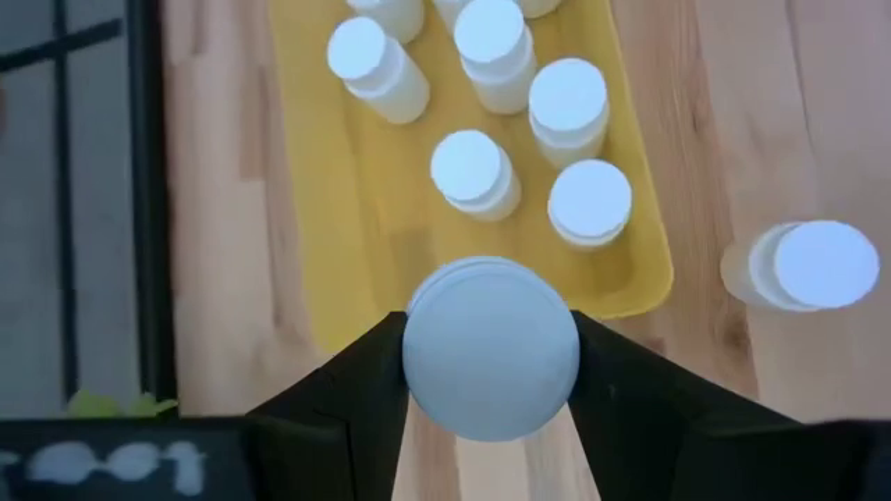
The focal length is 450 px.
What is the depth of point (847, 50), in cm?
24.0
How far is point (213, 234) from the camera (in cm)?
35.3
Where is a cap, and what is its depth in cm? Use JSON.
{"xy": [490, 340], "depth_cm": 8.8}
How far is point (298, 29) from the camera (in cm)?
28.1
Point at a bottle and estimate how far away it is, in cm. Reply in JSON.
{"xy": [369, 61], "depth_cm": 24.1}
